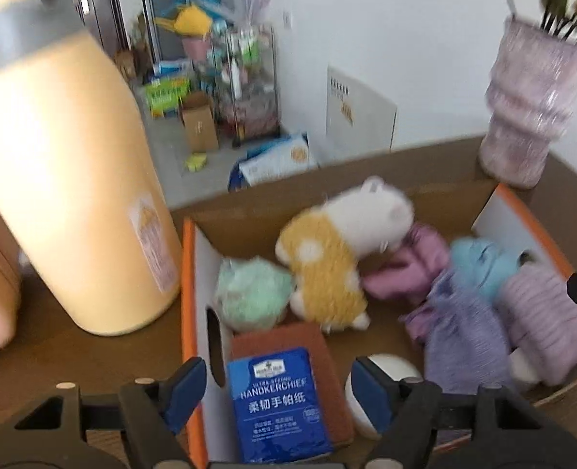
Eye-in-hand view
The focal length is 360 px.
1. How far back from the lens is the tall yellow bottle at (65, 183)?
208 mm
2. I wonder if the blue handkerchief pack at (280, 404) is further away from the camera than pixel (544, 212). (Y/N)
N
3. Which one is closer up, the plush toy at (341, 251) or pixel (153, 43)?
the plush toy at (341, 251)
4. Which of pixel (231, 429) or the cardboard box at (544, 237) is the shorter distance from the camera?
pixel (231, 429)
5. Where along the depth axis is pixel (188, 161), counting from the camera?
1905 mm
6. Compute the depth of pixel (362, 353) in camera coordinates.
278 mm
